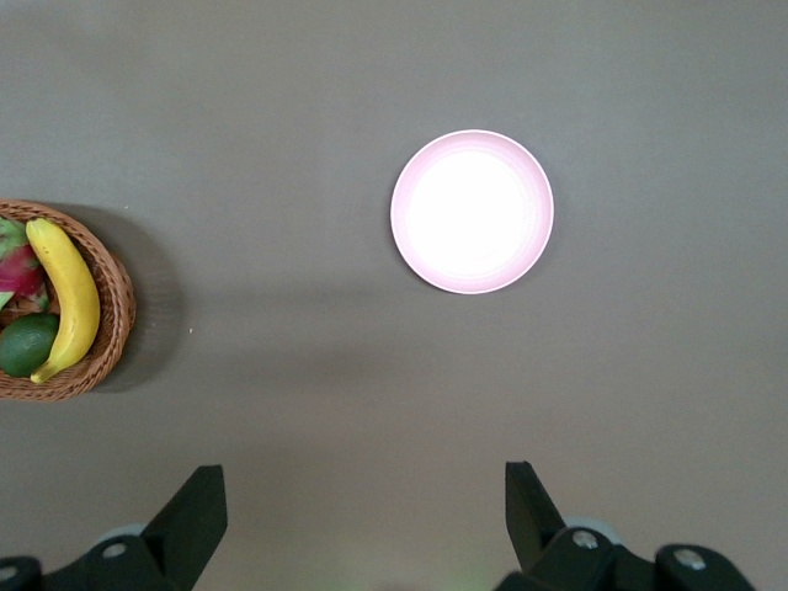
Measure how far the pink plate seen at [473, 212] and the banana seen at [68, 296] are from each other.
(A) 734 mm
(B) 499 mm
(B)
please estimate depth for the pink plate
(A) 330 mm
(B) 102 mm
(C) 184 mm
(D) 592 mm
(D)
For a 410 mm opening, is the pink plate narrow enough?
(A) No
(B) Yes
(B)
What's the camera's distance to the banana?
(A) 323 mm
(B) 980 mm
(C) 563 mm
(C)
